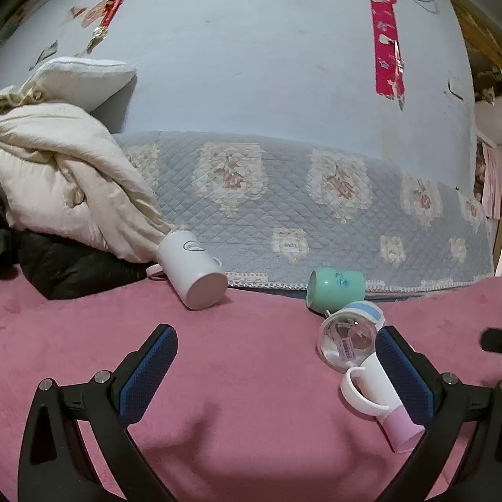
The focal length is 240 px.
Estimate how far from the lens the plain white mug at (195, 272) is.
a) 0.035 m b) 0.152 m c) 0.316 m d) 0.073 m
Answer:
c) 0.316 m
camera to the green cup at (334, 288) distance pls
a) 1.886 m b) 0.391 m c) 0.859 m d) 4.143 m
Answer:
b) 0.391 m
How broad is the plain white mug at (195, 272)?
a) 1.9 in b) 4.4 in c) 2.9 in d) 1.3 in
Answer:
c) 2.9 in
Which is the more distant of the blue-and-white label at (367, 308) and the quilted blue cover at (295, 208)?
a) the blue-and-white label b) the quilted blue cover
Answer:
b) the quilted blue cover
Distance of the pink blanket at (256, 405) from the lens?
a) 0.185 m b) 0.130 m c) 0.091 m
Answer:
a) 0.185 m
